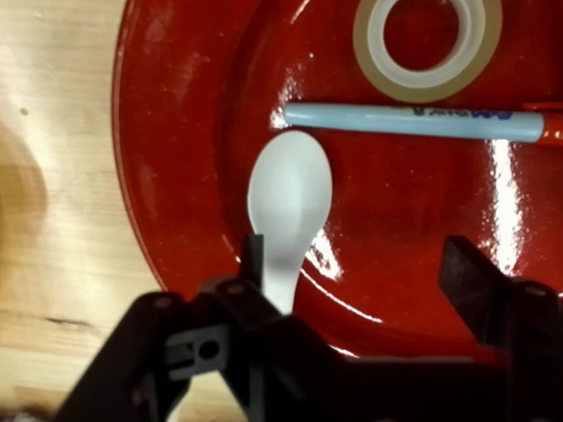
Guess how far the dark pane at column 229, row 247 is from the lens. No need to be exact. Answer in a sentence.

I'd need a view that shows the dark pane, and this one doesn't.

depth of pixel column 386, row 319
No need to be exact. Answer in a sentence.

Seen from the camera, pixel column 386, row 319 lies at a depth of 19 cm.

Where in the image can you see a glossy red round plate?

column 170, row 146

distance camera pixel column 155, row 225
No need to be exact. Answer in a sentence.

Pixel column 155, row 225 lies at roughly 17 cm from the camera.

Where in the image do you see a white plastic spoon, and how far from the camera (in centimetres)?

column 290, row 187, 17 cm

